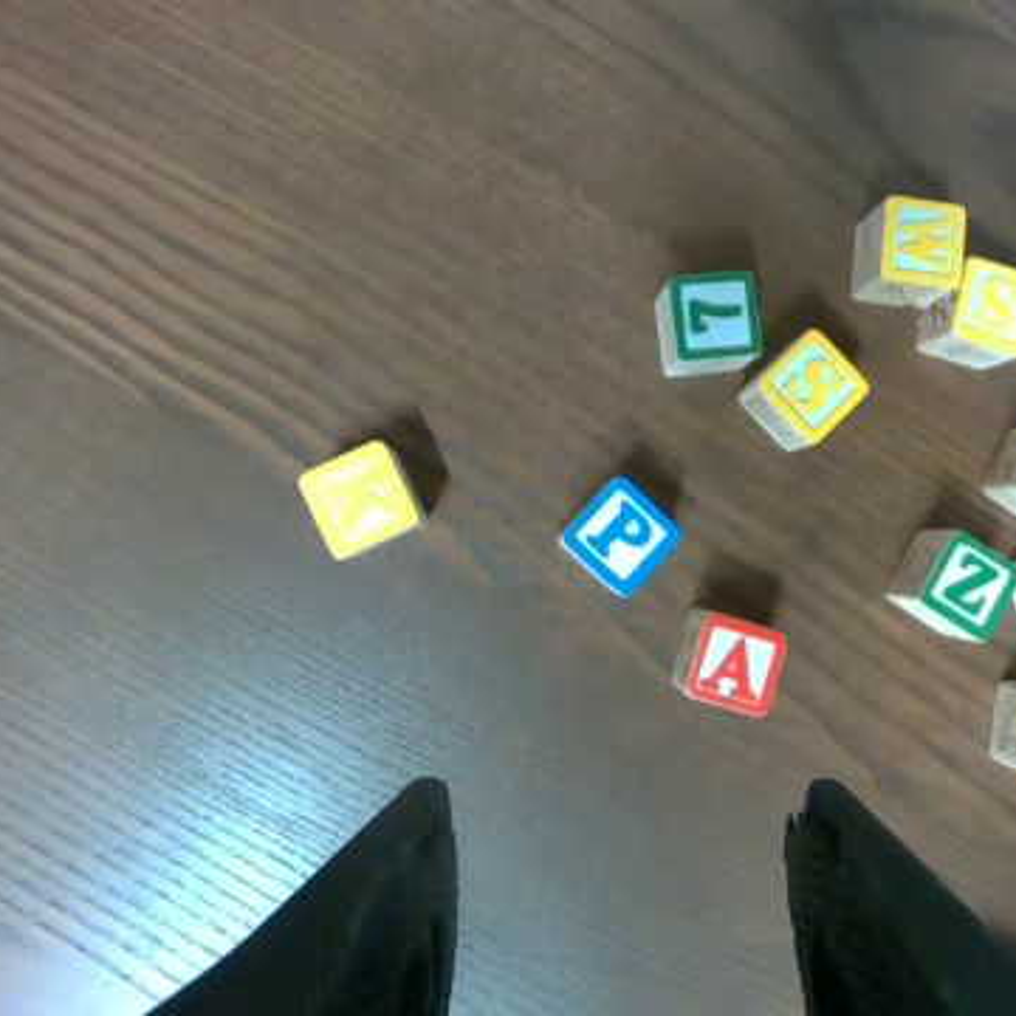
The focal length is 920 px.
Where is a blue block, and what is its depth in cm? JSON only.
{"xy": [619, 537], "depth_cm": 30.8}
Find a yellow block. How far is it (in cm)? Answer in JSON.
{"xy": [357, 489], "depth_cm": 30.0}
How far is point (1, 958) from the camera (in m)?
0.310
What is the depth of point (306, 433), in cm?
32.7
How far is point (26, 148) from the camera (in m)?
0.320
